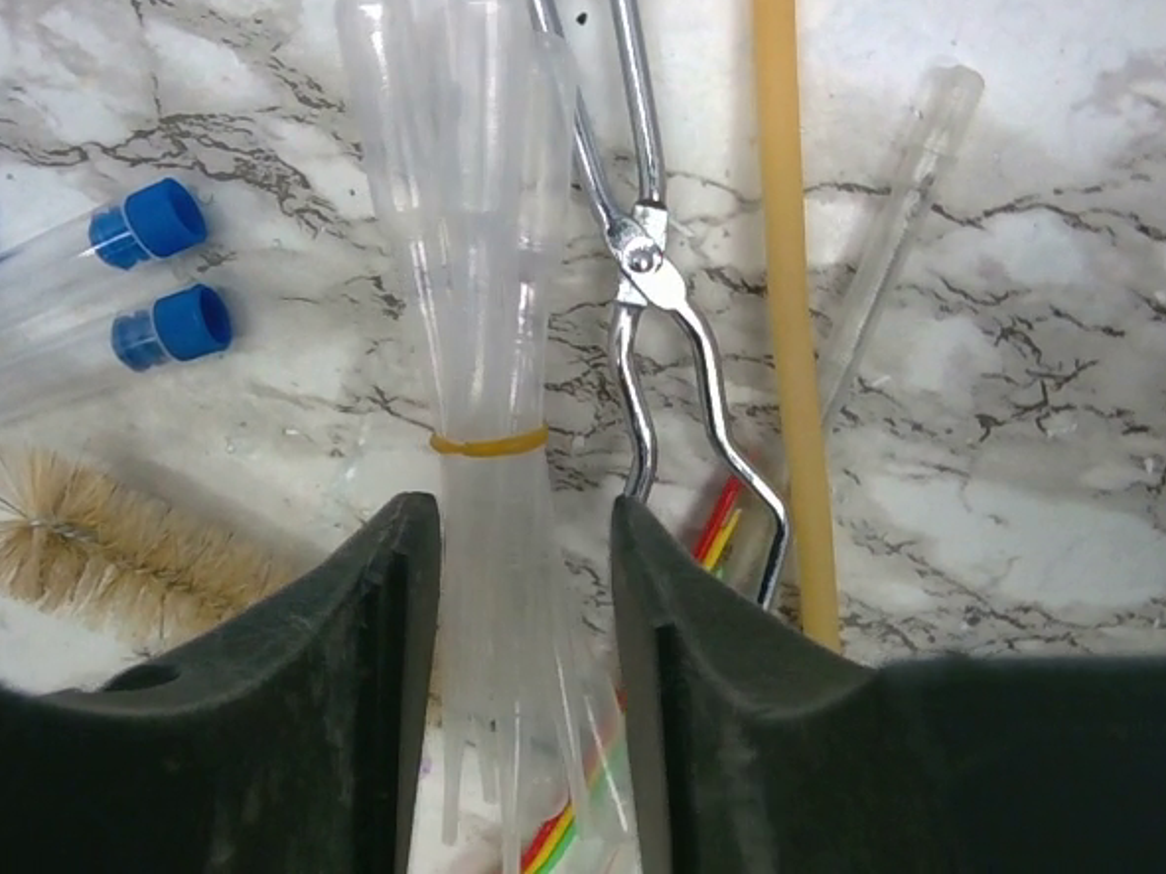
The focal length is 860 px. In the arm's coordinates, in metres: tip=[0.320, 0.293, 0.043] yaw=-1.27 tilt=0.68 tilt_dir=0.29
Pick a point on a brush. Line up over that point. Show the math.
Brush: at (75, 543)
Going straight down, the gripper lands at: (525, 492)
Error right in the picture ≈ -0.084 m
Error up in the picture ≈ -0.008 m
Picture right, in the arm's axes = (cos(yaw), sin(yaw)) = (cos(-1.27), sin(-1.27)) = (0.296, -0.955)
Picture up, in the arm's axes = (-sin(yaw), cos(yaw)) = (0.955, 0.296)
Move = error right × picture right + error up × picture up = -0.084 × (0.296, -0.955) + (-0.008) × (0.955, 0.296) = (-0.033, 0.078) m
Target = tip + move = (0.320, 0.293) + (-0.033, 0.078) = (0.287, 0.371) m
Length of the move = √((-0.033)² + 0.078²) = 0.085 m
Lined up before the move (within 0.02 m)? 0.085 ≥ 0.02, so no
